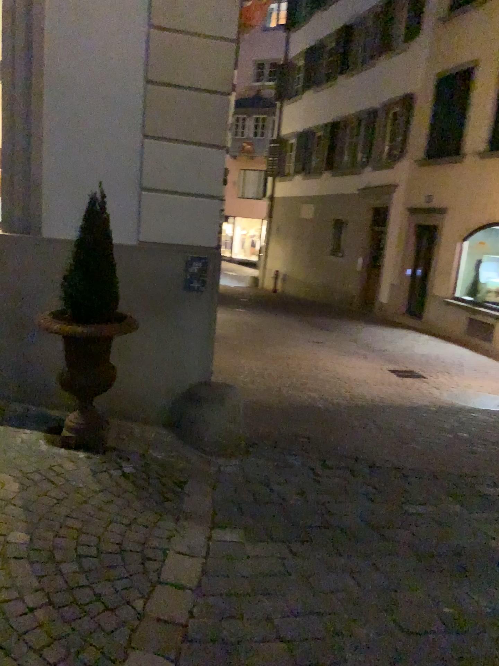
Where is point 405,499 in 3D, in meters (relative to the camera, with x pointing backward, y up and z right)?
(-3.27, -1.03, 0.93)

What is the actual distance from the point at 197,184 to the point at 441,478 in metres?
2.50

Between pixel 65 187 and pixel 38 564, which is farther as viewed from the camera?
pixel 65 187

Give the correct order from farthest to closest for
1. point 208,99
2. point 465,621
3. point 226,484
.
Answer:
point 208,99
point 226,484
point 465,621

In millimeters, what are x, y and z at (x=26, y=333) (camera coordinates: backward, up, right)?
(-3545, -47, -1428)

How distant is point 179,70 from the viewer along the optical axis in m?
3.40

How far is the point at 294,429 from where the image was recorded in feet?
14.5

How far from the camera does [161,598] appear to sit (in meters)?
2.07

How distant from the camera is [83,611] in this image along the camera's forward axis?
1.91 metres

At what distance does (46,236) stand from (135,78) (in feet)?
3.65

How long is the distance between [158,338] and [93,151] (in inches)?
48.9

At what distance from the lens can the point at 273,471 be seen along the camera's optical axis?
3.55m

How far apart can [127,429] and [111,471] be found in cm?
62

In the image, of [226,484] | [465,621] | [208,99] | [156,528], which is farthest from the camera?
[208,99]

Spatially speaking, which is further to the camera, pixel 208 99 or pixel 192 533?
pixel 208 99

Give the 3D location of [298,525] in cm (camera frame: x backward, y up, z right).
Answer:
(-283, -102, 26)

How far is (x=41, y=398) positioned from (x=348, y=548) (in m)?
2.16

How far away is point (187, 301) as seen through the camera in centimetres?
364

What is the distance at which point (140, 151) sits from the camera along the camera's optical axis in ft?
11.4

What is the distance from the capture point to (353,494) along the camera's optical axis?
10.8 ft

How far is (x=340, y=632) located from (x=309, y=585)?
29cm

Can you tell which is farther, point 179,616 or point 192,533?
point 192,533

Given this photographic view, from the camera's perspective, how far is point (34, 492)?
2611 mm
